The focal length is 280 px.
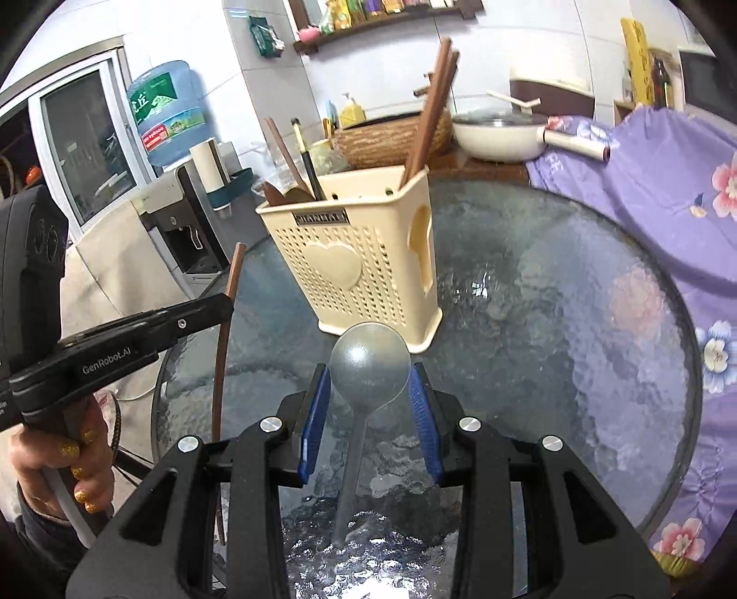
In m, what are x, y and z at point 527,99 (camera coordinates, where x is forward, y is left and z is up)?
(0.610, -0.490, 0.610)

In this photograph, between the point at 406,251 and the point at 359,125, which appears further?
the point at 359,125

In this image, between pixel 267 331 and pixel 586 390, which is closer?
pixel 586 390

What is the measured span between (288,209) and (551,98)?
884 millimetres

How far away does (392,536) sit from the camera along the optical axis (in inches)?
5.70

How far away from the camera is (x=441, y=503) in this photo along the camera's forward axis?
0.514 ft

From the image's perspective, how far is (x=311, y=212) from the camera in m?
0.20

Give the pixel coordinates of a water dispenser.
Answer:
(184, 203)

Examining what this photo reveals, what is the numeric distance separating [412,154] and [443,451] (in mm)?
195

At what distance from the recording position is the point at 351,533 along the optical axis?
0.15 m

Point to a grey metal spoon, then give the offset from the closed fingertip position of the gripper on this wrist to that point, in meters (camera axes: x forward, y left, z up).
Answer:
(370,364), offset (-0.008, 0.000, 0.007)

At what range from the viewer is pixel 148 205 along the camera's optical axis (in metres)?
0.80

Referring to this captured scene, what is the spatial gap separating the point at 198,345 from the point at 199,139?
2.702 feet

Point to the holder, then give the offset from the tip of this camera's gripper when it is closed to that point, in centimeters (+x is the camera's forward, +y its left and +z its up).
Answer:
[355,258], offset (8.7, 1.1, 6.6)

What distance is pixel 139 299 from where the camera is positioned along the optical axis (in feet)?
2.81

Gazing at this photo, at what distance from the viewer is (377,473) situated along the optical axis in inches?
7.36

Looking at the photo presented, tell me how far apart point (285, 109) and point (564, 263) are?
1.06m

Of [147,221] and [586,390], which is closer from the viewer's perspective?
[586,390]

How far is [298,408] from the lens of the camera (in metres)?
0.09

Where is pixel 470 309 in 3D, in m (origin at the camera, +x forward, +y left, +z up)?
(0.294, -0.111, -0.013)

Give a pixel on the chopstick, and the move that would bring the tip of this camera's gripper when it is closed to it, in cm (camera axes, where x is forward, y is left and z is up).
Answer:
[221,361], offset (2.9, 9.4, -0.4)
